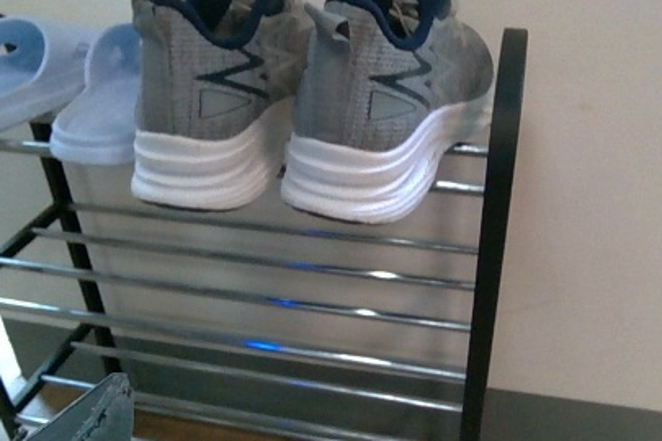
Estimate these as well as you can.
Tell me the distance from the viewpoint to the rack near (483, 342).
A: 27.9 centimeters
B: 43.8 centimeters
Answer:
B
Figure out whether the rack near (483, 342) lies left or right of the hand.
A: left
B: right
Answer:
B
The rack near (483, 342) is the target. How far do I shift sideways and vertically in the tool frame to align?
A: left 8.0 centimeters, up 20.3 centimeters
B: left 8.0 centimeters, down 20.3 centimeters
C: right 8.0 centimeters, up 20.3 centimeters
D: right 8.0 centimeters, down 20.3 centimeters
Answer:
D
